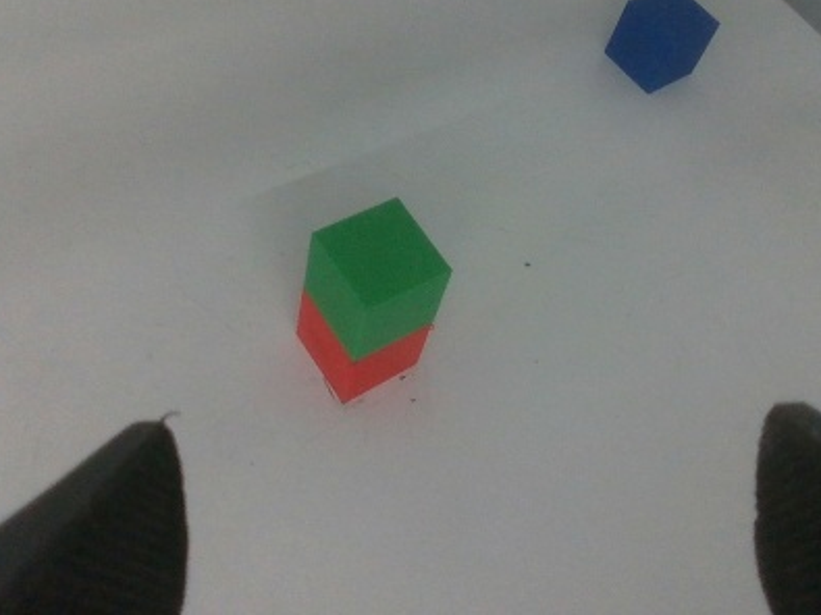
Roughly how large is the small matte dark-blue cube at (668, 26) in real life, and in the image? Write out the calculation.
Physical size ≈ 6.8 cm
Edges: (627, 73), (692, 0)
Size in pixels = √((692 - 627)² + (73 - 0)²) = 98 px
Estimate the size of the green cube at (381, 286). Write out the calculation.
Physical size ≈ 6.6 cm
Edges: (348, 218), (404, 334)
Size in pixels = √((404 - 348)² + (334 - 218)²) = 129 px
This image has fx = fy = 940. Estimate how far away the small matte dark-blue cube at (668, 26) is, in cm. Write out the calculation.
Depth = focal length · physical size / size in pixels = 940 · 6.8 / 98 = 65.2 cm
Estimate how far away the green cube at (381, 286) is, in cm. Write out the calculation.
Depth = focal length · physical size / size in pixels = 940 · 6.6 / 129 = 48.1 cm
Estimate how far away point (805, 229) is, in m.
0.660
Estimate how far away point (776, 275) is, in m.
0.631
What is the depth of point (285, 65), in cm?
67.3
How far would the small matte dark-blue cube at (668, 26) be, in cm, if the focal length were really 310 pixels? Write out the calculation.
Depth = focal length · physical size / size in pixels = 310 · 6.8 / 98 = 21.5 cm
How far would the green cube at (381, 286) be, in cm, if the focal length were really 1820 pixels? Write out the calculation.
Depth = focal length · physical size / size in pixels = 1820 · 6.6 / 129 = 93.1 cm
